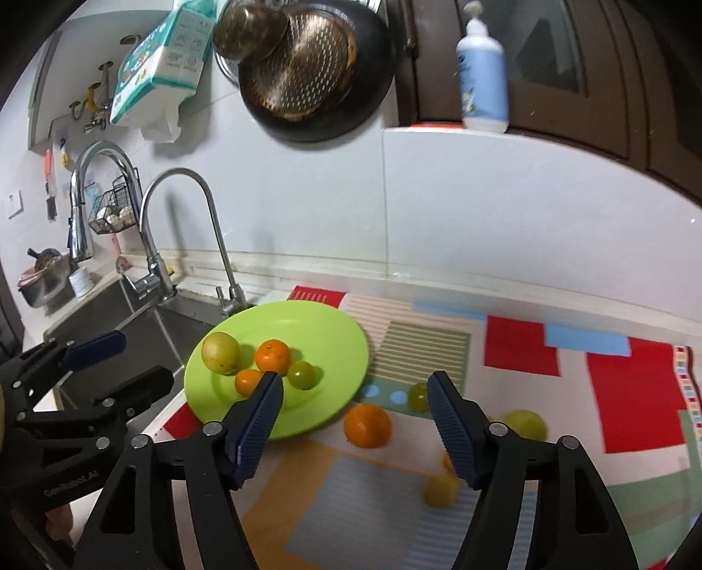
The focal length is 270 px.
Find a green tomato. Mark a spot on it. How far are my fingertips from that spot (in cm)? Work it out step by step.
Where the fingertips would meet: at (357, 375), depth ~ 12.9 cm
Green tomato: at (301, 372), depth ~ 26.0 cm
Forward = object depth - fingertip depth = 26.0 - 12.9 = 13.1 cm
Right of the fingertips ~ -5.5 cm
Down from the fingertips ~ 3.5 cm
Straight-line distance = sqrt(forward**2 + right**2 + down**2) = sqrt(13.1**2 + (-5.5)**2 + 3.5**2) = 14.6 cm
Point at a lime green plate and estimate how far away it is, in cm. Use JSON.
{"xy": [320, 335], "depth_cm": 33.0}
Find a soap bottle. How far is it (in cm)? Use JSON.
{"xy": [486, 108], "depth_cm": 22.3}
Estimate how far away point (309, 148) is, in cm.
32.4
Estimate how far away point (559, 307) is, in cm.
28.5
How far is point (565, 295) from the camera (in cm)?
28.5
